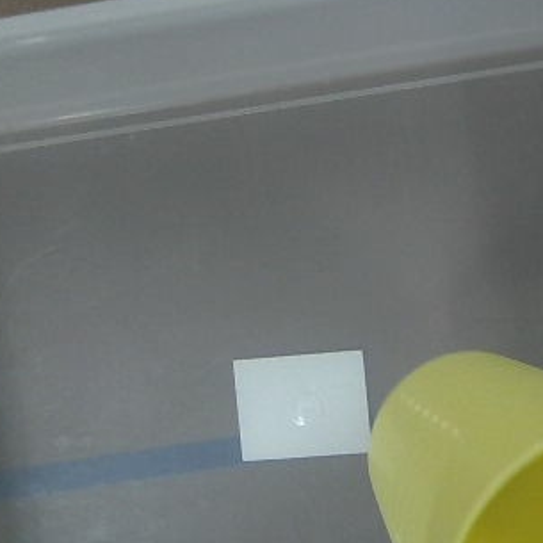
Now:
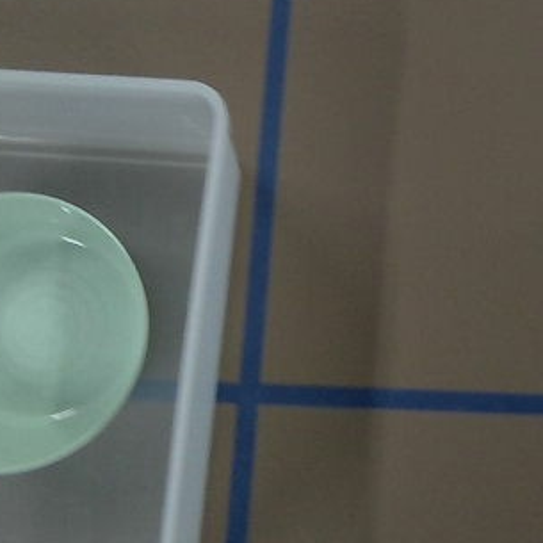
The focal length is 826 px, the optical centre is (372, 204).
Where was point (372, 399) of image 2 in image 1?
out of view
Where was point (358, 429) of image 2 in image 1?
out of view
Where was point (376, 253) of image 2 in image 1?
out of view
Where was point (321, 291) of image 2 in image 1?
out of view
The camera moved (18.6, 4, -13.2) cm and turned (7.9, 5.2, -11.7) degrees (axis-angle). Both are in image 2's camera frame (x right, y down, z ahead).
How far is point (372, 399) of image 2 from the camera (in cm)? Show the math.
Match in image 1: out of view, so can't triangulate
Estimated depth ≈ 40.4 cm
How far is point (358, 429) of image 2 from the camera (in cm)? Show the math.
Match in image 1: out of view, so can't triangulate
Estimated depth ≈ 40.3 cm
